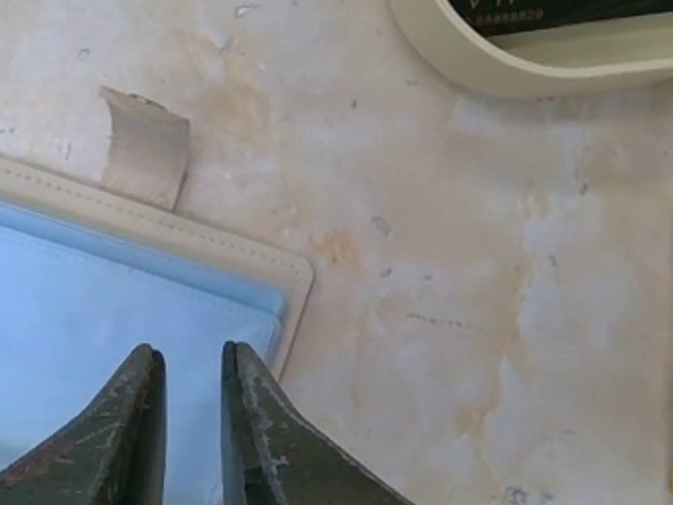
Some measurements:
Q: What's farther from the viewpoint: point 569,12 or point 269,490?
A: point 569,12
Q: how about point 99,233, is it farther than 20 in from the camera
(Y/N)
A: N
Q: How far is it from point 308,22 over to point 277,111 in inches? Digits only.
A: 1.0
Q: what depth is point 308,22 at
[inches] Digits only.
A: 9.5
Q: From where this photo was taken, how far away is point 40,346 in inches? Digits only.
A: 8.7
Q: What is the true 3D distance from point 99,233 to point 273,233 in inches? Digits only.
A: 1.9
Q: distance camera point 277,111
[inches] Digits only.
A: 9.4
